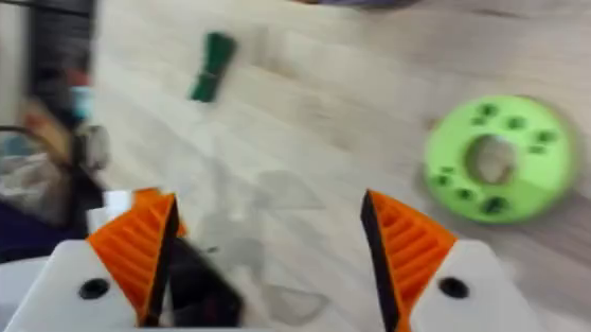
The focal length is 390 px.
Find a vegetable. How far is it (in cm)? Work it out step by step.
Location: (210, 65)
Endpoints: (204, 102), (223, 34)
Span in pixels = sqrt((223 - 204)**2 + (102 - 34)**2) = 71 px
True span ~ 9.1 cm
Depth = focal length * true span / span in pixels = 390 * 9.1 / 71 = 50.0 cm
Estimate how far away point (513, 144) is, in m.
0.270
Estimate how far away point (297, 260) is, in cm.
44.2
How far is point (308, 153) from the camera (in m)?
0.414
